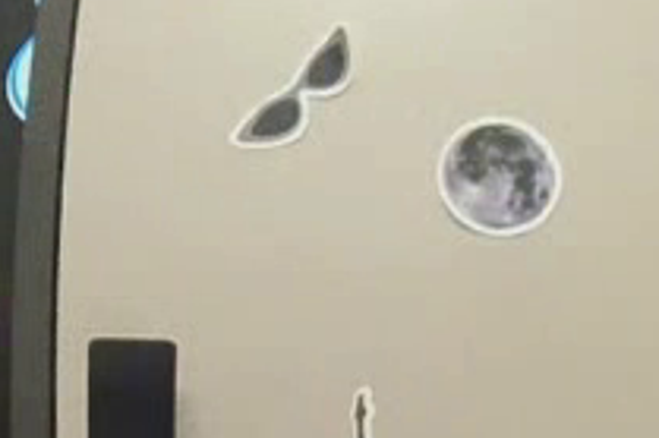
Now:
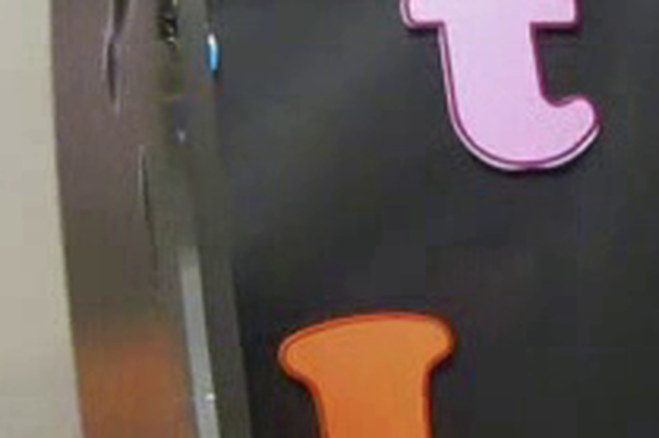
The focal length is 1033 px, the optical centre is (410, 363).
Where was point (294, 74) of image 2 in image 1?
out of view
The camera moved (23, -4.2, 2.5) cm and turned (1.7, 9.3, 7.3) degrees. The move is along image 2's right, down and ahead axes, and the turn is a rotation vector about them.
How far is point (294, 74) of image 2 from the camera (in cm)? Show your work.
Same point in image 1: out of view, so can't triangulate
Depth by eye ≈ 102.5 cm
